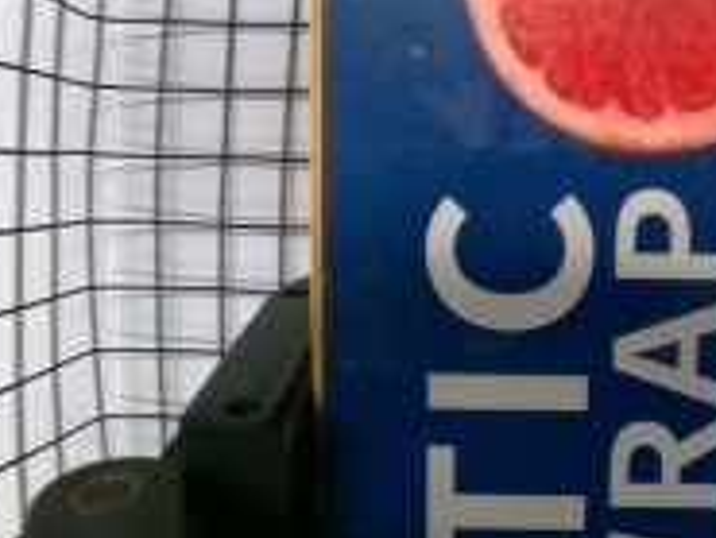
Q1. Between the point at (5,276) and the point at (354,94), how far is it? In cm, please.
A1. 15.0

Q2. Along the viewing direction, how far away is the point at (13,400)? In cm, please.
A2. 19.6

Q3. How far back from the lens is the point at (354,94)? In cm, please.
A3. 6.3

